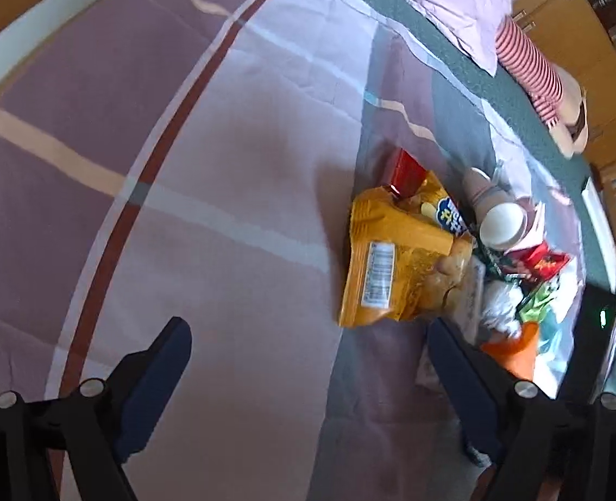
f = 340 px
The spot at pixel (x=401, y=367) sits 240 millimetres from the camera.
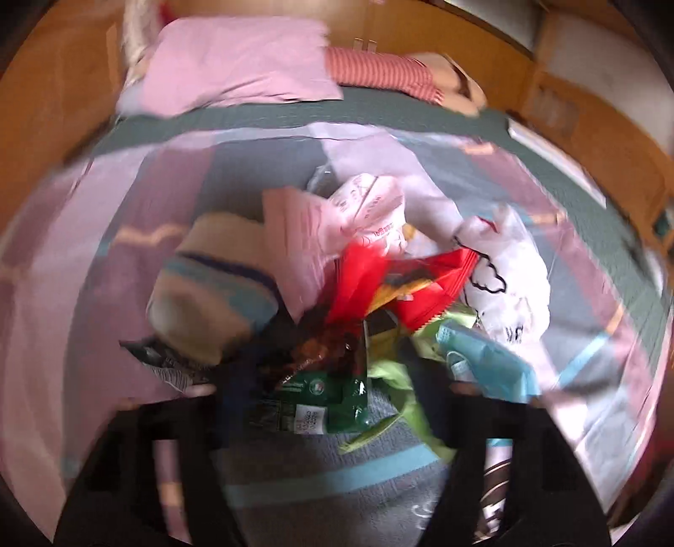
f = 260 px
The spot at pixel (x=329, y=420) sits 100 millimetres from the camera.
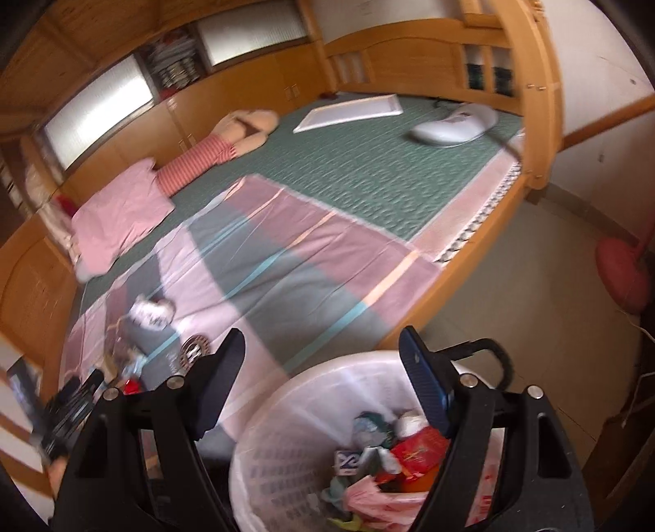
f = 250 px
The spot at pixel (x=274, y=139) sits 1082 millimetres from the camera.
